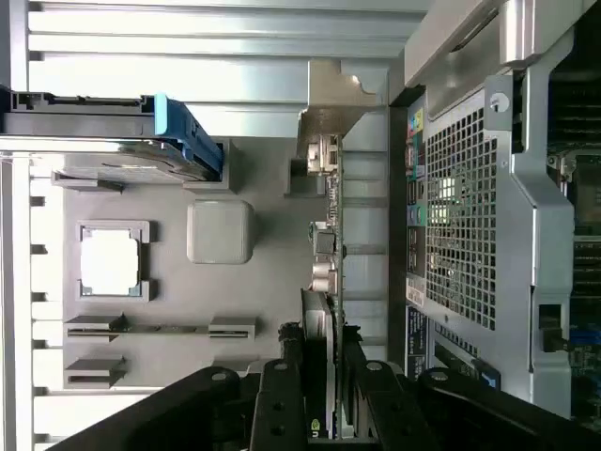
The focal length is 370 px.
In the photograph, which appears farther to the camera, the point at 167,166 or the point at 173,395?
the point at 167,166

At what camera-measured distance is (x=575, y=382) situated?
1.000 feet

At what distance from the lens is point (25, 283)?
0.305 m

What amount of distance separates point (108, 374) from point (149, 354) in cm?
3.3

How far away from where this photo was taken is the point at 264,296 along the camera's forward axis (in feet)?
1.000

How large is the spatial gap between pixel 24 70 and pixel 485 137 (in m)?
0.349

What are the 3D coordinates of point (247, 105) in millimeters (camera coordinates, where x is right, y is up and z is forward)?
(-43, 103, 307)

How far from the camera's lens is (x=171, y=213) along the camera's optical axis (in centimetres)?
30.1

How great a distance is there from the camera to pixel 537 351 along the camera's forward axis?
149 millimetres

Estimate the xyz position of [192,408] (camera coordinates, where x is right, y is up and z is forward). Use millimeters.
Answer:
(-26, -43, 88)

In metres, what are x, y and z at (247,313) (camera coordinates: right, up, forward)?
(-0.043, -0.068, 0.304)

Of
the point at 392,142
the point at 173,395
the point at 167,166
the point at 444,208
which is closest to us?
the point at 173,395

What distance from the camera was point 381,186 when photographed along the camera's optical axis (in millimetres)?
312

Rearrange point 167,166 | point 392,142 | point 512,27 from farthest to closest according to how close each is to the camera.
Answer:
point 392,142, point 167,166, point 512,27

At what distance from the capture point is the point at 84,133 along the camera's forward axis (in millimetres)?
152

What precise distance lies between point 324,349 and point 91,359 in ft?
0.819

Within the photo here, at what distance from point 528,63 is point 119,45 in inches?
11.74

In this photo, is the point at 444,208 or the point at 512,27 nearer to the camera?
the point at 512,27

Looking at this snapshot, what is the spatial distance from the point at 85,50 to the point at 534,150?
0.334m

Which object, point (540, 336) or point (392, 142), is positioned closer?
point (540, 336)

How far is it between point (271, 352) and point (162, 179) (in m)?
0.162

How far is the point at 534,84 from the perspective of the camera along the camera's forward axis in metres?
0.162

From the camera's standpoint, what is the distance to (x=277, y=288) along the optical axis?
0.305 meters
